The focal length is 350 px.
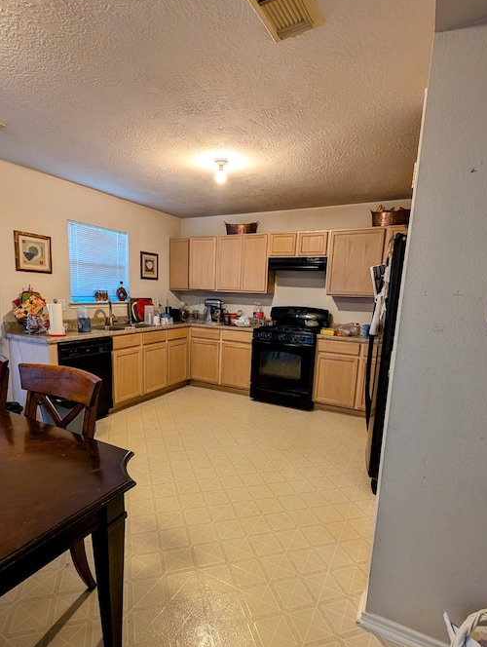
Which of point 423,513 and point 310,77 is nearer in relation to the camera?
point 423,513

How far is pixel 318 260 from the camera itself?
165 inches

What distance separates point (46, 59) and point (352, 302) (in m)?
3.62

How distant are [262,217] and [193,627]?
4.49m

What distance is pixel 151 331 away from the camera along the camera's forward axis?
4105 mm

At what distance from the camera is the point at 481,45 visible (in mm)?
1145

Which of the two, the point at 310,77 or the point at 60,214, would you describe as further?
the point at 60,214

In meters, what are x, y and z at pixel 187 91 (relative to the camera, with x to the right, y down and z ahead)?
(-0.31, -1.26, 2.00)

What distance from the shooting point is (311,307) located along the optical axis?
456 centimetres

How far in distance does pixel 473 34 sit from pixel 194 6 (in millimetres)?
993

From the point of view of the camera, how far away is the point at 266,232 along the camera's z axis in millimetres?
4815

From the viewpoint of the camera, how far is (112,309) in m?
4.30

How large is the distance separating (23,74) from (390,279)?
90.9 inches

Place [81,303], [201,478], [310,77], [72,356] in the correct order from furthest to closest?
[81,303]
[72,356]
[201,478]
[310,77]

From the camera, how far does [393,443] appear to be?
1.28 metres

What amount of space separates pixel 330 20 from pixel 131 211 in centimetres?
350

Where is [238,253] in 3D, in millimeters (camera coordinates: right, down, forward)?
(-78, -891, 4649)

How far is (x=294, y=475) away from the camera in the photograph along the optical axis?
2505mm

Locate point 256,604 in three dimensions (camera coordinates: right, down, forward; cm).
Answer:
(6, 124, 141)

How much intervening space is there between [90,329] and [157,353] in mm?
839

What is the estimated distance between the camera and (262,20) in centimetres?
149

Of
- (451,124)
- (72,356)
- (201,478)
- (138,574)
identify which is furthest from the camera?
(72,356)

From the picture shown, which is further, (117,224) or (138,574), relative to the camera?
(117,224)
